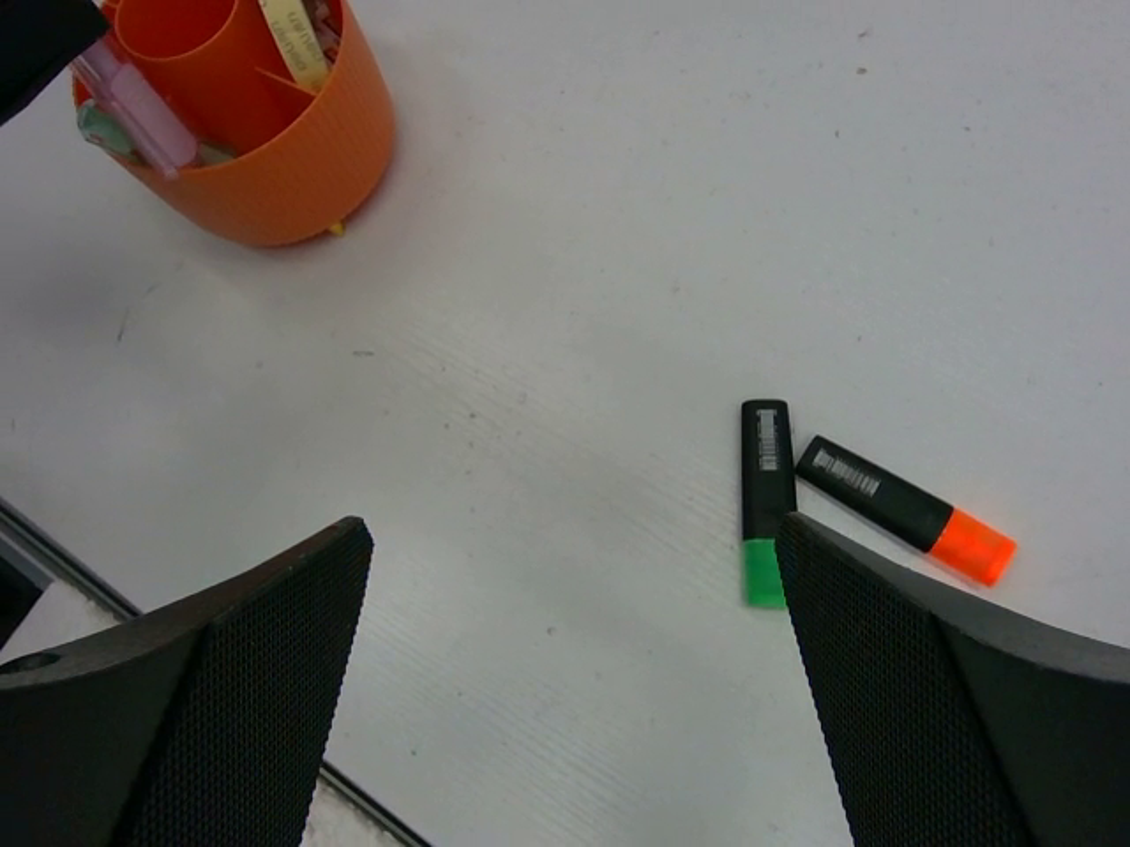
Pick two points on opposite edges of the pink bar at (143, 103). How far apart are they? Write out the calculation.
Actual span ≈ 2.2 cm
Edge pixels: (120, 124), (156, 93)
Span in the image = sqrt((156 - 120)^2 + (124 - 93)^2) = 48 px
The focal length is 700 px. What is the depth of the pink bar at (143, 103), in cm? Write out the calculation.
Depth = focal length * actual span / span in the image = 700 * 2.2 / 48 = 32.1 cm
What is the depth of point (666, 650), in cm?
34.2
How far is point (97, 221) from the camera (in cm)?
44.6
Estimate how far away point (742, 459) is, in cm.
36.2
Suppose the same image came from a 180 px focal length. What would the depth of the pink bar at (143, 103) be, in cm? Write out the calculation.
Depth = focal length * actual span / span in the image = 180 * 2.2 / 48 = 8.3 cm
